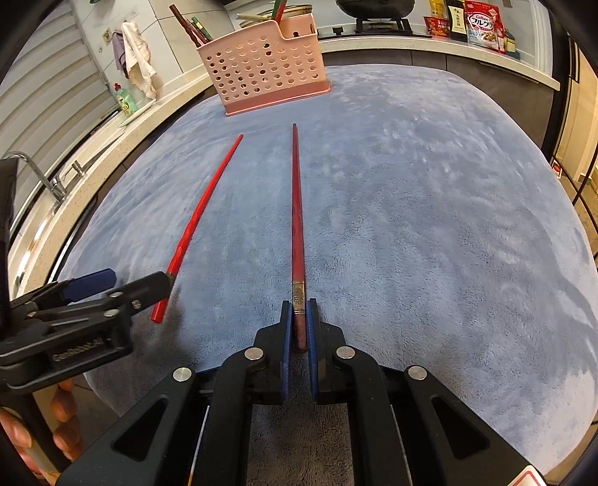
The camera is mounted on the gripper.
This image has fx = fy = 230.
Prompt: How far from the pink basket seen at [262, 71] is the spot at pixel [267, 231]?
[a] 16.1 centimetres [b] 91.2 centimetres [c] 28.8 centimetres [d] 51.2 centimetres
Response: c

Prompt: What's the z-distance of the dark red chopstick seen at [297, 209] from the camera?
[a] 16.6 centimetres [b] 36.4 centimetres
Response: a

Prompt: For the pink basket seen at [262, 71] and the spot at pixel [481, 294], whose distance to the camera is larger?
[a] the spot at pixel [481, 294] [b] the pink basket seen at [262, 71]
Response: b

